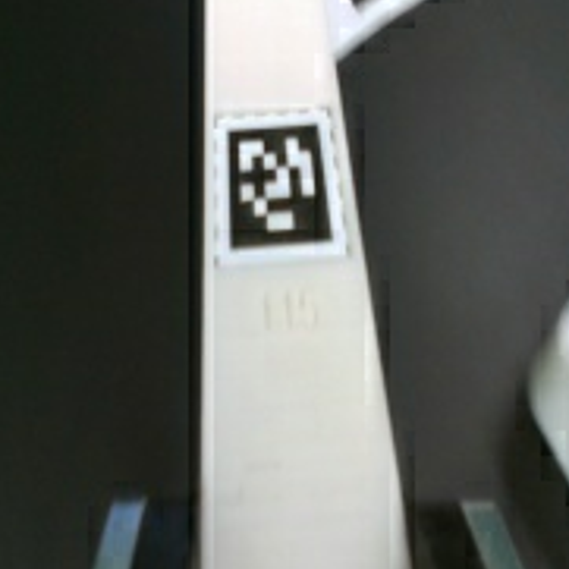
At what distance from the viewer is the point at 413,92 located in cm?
27.2

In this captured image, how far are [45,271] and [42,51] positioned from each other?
8.7cm

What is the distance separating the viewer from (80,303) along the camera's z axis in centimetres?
24.0

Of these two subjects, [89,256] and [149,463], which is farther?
[89,256]

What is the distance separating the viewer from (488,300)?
0.778ft

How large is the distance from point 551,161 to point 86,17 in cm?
26.3

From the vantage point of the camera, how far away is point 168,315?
238mm

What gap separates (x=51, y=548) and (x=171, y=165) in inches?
4.67

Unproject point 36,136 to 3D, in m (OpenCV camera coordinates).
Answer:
(-0.136, -0.046, 0.269)

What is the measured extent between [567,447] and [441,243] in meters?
0.073

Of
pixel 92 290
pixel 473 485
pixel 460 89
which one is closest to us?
pixel 473 485

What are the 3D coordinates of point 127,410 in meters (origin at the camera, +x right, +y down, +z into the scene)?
(-0.072, 0.032, 0.225)

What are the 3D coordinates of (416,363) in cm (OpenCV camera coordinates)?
(6.0, 2.0, 22.9)

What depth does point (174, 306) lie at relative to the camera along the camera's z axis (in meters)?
0.239

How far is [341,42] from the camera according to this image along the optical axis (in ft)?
0.927

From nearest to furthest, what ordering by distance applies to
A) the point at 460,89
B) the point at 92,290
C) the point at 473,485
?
the point at 473,485 < the point at 92,290 < the point at 460,89

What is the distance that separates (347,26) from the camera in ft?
0.938

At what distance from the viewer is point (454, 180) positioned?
25.6 cm

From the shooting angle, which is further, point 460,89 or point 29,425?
point 460,89

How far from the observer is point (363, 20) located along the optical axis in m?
0.287

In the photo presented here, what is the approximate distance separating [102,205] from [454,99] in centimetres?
19.0

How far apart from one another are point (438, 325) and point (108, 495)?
15.5cm
